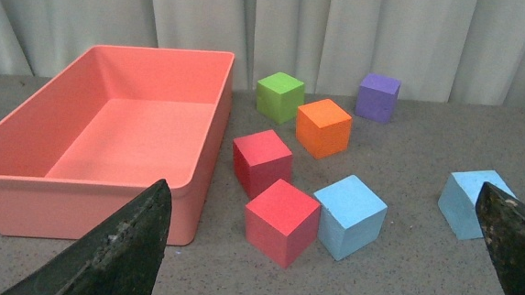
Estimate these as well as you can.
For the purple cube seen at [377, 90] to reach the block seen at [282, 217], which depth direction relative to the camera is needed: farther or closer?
closer
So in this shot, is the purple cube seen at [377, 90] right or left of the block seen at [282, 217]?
right
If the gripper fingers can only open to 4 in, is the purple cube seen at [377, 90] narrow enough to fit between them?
yes
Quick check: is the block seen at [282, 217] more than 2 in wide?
yes
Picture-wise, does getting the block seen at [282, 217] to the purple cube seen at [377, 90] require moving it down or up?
up
